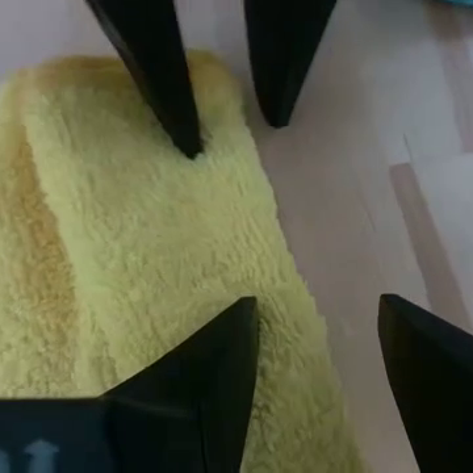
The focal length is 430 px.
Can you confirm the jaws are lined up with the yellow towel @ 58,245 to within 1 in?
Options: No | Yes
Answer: No
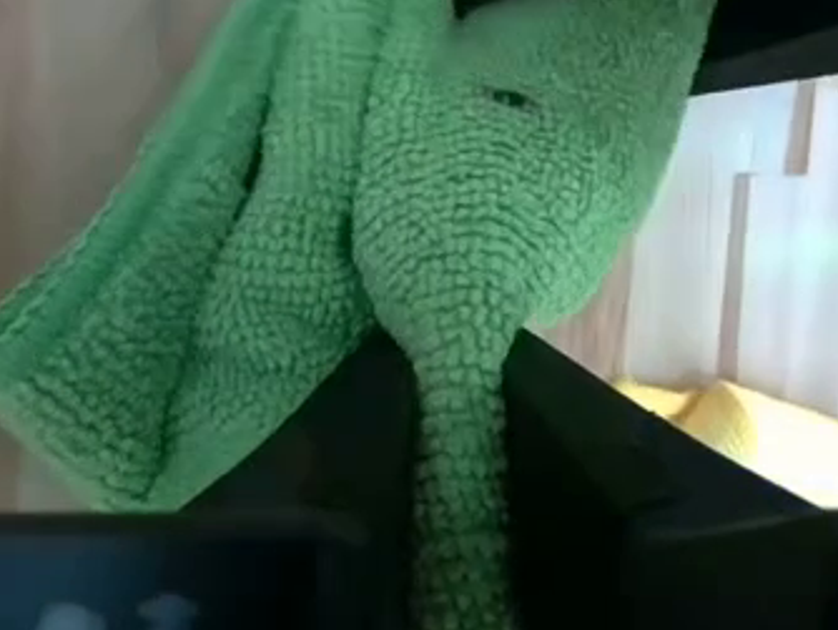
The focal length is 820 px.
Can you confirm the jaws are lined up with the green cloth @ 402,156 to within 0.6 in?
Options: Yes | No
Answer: No
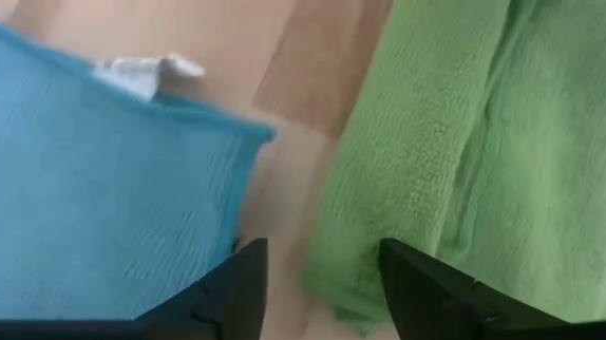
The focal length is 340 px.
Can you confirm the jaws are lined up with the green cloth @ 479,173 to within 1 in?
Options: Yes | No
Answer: No
